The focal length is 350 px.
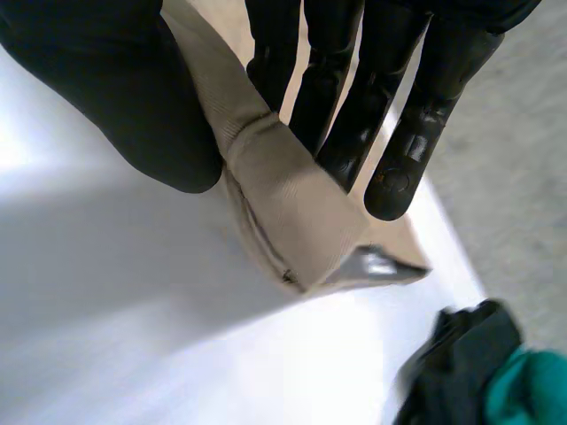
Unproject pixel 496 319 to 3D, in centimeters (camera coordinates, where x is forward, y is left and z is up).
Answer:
(35.0, -21.8, -11.1)

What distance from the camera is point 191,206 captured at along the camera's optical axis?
8.57 inches

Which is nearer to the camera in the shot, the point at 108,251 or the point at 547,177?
the point at 108,251

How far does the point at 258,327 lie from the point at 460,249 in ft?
1.691

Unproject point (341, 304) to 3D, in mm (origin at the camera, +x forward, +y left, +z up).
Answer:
(288, -50, -78)

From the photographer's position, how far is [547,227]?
1.764ft

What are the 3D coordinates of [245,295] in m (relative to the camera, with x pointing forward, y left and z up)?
(0.220, 0.022, -0.054)

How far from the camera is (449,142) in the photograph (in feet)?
1.970

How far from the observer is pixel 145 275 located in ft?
0.586

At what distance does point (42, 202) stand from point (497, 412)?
337 mm

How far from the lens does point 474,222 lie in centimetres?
59.8

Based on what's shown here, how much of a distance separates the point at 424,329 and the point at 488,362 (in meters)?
0.065

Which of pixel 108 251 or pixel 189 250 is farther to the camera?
pixel 189 250

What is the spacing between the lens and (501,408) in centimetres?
27.5

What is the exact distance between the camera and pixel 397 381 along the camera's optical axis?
0.300 meters

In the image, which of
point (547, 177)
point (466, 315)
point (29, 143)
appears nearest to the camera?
point (29, 143)

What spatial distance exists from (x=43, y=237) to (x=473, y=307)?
57.3 centimetres

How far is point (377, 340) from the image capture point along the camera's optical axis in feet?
0.996

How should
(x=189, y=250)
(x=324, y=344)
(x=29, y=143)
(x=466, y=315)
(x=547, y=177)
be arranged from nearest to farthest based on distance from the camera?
(x=29, y=143)
(x=189, y=250)
(x=324, y=344)
(x=466, y=315)
(x=547, y=177)

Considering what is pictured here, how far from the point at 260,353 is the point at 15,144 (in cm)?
16.8

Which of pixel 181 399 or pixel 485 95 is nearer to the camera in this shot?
pixel 181 399

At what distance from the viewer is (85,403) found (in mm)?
139

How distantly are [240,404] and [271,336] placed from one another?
1.78 inches
